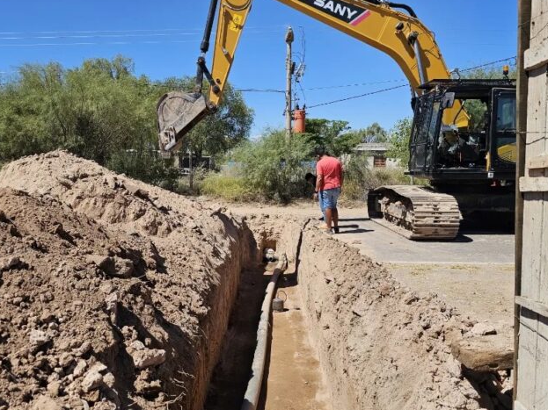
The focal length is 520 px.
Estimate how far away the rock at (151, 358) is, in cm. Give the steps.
Opposite edges: (132, 360), (165, 355)
Physical size ≈ 24.7 cm
Size in pixels = sqrt((165 - 132)^2 + (360 - 355)^2) = 33 px
Distance = focal length * physical size / size in pixels = 520 * 24.7 / 33 = 389.2 cm
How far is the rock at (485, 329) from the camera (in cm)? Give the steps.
Opposite edges: (470, 332), (497, 331)
Physical size ≈ 22.1 cm
Size in pixels = sqrt((497 - 470)^2 + (332 - 331)^2) = 27 px
Distance = focal length * physical size / size in pixels = 520 * 22.1 / 27 = 425.6 cm
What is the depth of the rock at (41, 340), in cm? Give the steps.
Opposite edges: (35, 329), (35, 352)
Physical size ≈ 15.2 cm
Size in pixels = 352 - 329 = 23 px
Distance = focal length * physical size / size in pixels = 520 * 15.2 / 23 = 343.7 cm
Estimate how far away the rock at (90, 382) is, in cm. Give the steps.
Opposite edges: (92, 370), (92, 390)
Physical size ≈ 12.4 cm
Size in pixels = 390 - 370 = 20 px
Distance = focal length * physical size / size in pixels = 520 * 12.4 / 20 = 322.4 cm
